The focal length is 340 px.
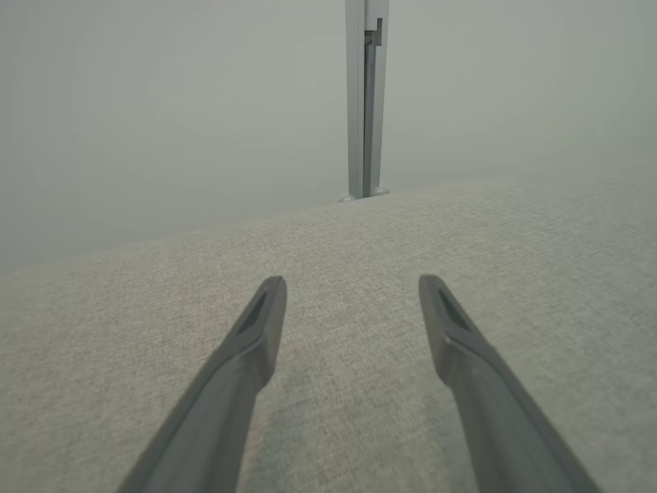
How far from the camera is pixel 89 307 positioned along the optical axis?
0.178 metres

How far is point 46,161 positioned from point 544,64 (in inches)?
32.20

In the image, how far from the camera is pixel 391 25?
503mm

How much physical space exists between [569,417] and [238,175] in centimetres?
50.7

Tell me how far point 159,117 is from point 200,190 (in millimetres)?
108

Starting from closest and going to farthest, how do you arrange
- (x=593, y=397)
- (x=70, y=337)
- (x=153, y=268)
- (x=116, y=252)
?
(x=593, y=397)
(x=70, y=337)
(x=153, y=268)
(x=116, y=252)

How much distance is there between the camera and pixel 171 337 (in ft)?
0.491

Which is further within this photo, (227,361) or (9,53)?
(9,53)

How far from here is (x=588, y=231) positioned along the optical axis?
20.2 centimetres

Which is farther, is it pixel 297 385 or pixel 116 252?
pixel 116 252

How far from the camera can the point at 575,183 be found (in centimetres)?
28.9

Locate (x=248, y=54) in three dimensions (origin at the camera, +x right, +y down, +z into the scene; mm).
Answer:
(-104, -251, 458)

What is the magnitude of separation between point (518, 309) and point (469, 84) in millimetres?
567

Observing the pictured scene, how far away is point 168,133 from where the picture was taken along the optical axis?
1.549 feet

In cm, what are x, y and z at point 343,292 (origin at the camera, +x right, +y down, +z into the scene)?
(0.8, 2.3, 16.7)

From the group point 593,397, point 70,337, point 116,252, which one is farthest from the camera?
point 116,252

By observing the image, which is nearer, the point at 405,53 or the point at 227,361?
the point at 227,361

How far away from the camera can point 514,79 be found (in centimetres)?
60.7

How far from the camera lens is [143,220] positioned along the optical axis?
51.3cm

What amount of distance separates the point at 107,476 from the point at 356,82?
54.1cm

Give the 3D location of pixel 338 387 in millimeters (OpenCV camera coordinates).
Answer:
(4, 51, 118)

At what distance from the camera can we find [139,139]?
18.29 inches

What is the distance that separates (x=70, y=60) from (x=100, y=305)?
0.374m
